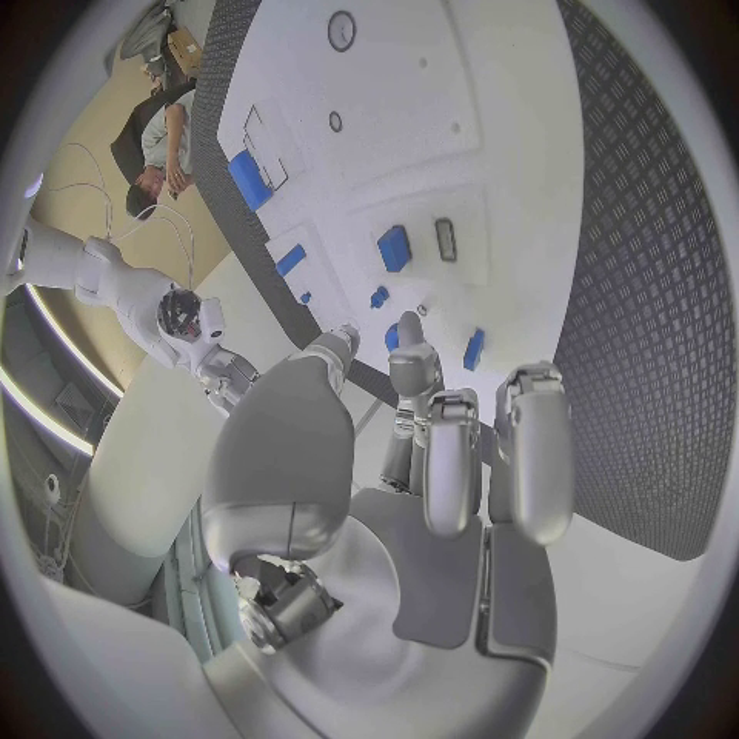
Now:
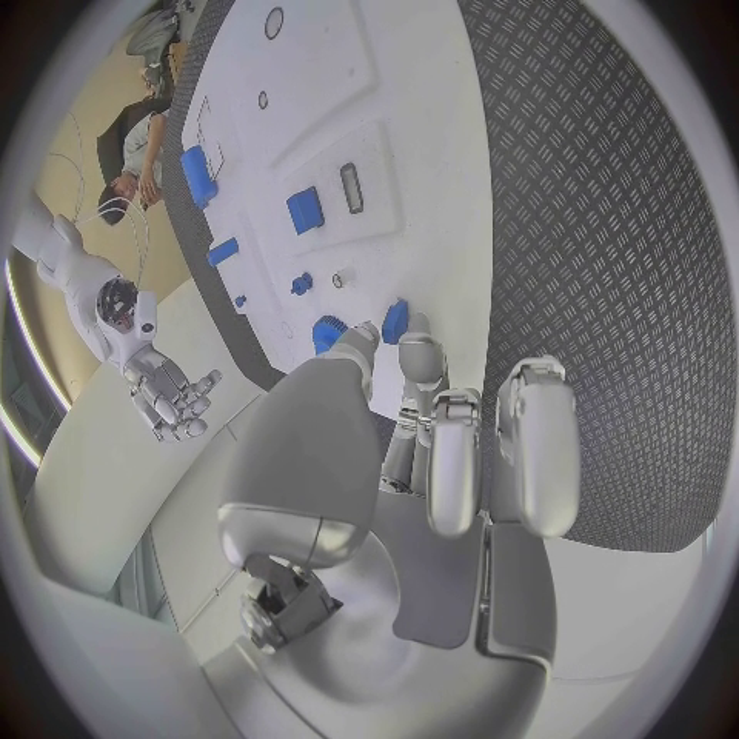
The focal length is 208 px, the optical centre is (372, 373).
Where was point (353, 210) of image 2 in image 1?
[444, 257]
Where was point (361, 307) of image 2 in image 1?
[441, 328]
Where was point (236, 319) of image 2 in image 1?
[294, 308]
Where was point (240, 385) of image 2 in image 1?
[287, 354]
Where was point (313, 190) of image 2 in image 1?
[401, 228]
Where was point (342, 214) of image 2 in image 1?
[432, 258]
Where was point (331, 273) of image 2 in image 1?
[416, 302]
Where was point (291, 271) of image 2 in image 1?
[369, 288]
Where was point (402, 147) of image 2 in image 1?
[500, 216]
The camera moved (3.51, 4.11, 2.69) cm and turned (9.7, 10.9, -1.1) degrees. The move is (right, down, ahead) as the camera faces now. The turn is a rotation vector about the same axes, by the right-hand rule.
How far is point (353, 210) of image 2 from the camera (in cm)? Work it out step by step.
Match in image 1: (444, 257)
Lens distortion: too large to triangulate
Depth by eye ≈ 10.9 cm
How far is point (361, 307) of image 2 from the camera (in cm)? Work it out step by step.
Match in image 1: (441, 328)
Lens distortion: too large to triangulate
Depth by eye ≈ 15.9 cm
